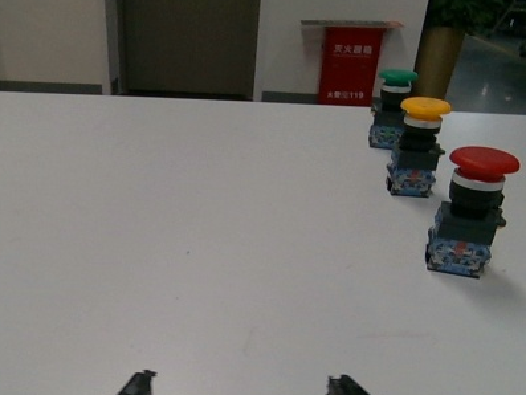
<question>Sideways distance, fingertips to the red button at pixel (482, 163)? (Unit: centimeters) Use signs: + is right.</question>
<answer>15.5</answer>
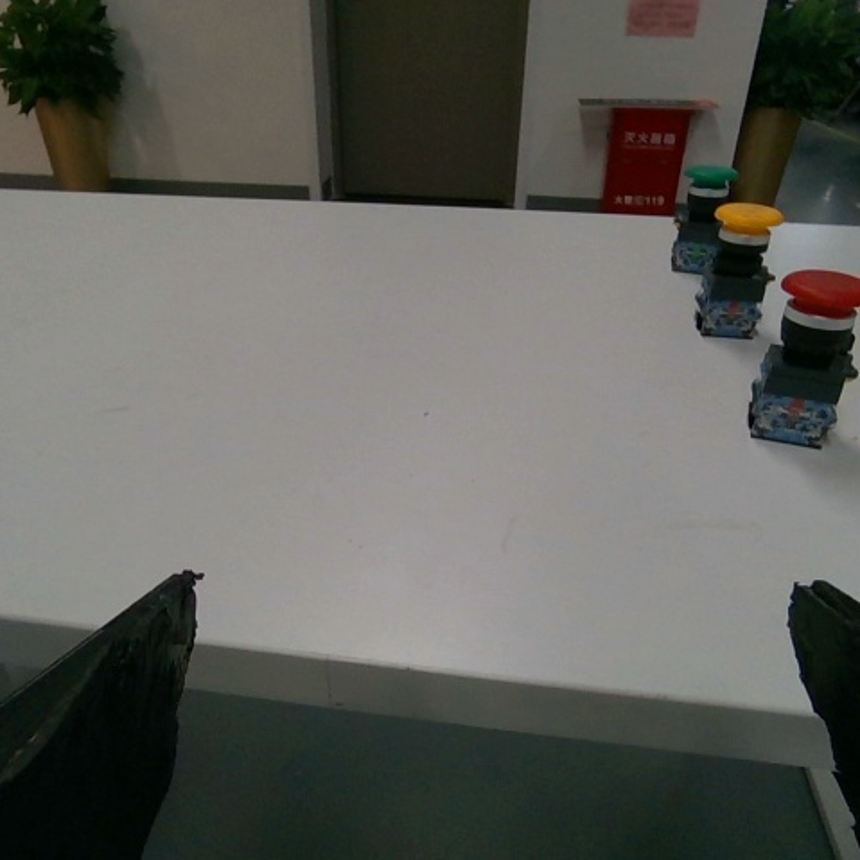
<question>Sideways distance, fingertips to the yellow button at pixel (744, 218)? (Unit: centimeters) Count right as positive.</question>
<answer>17.4</answer>
